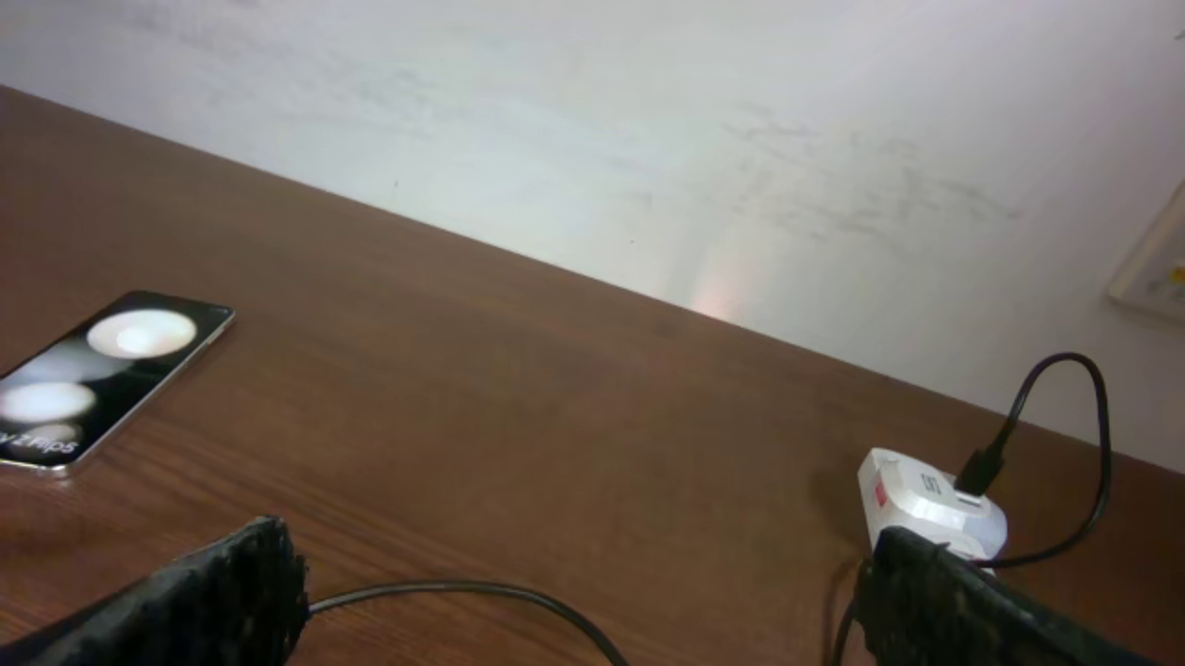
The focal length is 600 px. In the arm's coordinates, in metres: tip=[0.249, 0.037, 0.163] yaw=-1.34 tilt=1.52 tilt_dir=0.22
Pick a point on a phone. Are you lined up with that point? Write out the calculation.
Phone: pixel (80, 387)
Where the gripper would land if lowered vertically: below the image
Gap right in the image ≈ -0.249 m
Gap up in the image ≈ 0.205 m
Image right, in the arm's axes = (cos(yaw), sin(yaw)) = (cos(-1.34), sin(-1.34)) = (0.229, -0.973)
Image up, in the arm's axes = (-sin(yaw), cos(yaw)) = (0.973, 0.229)
Move = gap right × image right + gap up × image up = -0.249 × (0.229, -0.973) + 0.205 × (0.973, 0.229) = (0.142, 0.289) m
Goal = tip + move = (0.249, 0.037) + (0.142, 0.289) = (0.391, 0.326) m
Distance to move = √(0.142² + 0.289²) = 0.322 m
Lined up (within 0.02 m)? 0.322 ≥ 0.02, so no
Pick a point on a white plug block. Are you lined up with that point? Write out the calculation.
White plug block: pixel (911, 498)
Where the gripper would land if lowered vertically: below the image
Gap right in the image ≈ 0.214 m
Gap up in the image ≈ 0.186 m
Image right, in the arm's axes = (cos(yaw), sin(yaw)) = (cos(-1.34), sin(-1.34)) = (0.229, -0.973)
Image up, in the arm's axes = (-sin(yaw), cos(yaw)) = (0.973, 0.229)
Move = gap right × image right + gap up × image up = 0.214 × (0.229, -0.973) + 0.186 × (0.973, 0.229) = (0.230, -0.166) m
Goal = tip + move = (0.249, 0.037) + (0.230, -0.166) = (0.479, -0.129) m
Distance to move = √(0.230² + (-0.166)²) = 0.284 m
Lined up (within 0.02 m)? 0.284 ≥ 0.02, so no
